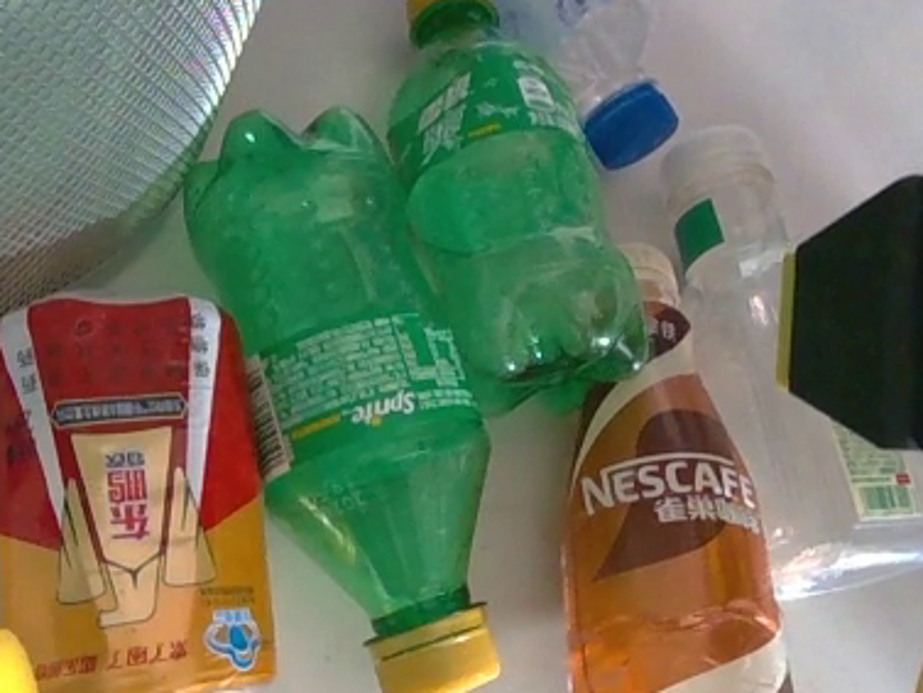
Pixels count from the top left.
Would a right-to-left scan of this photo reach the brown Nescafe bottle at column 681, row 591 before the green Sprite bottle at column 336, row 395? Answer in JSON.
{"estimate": "yes"}
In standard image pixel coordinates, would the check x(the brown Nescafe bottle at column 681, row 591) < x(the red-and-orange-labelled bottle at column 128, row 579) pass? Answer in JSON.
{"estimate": "no"}
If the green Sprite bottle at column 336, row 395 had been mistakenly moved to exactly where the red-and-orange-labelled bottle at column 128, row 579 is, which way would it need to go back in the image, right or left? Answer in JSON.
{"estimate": "right"}
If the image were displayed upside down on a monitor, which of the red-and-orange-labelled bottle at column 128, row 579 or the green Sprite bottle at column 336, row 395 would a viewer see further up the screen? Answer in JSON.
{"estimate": "the red-and-orange-labelled bottle"}
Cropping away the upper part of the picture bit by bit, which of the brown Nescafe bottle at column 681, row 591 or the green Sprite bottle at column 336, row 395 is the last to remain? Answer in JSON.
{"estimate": "the brown Nescafe bottle"}
